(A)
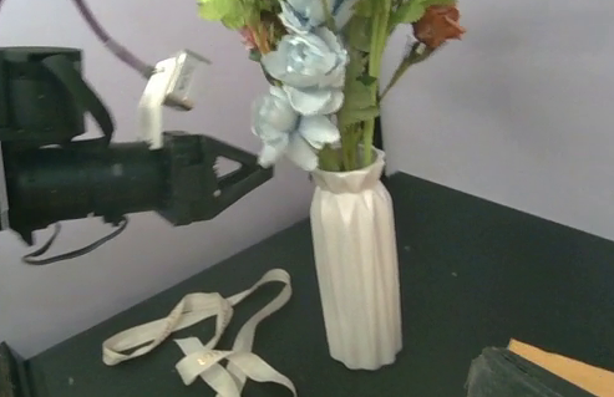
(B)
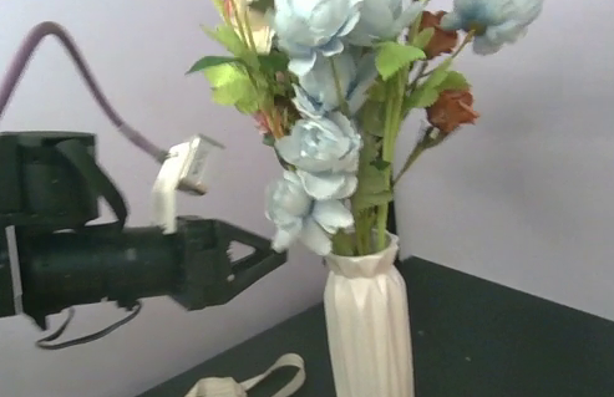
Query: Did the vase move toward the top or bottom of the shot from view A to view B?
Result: bottom
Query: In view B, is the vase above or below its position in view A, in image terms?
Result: below
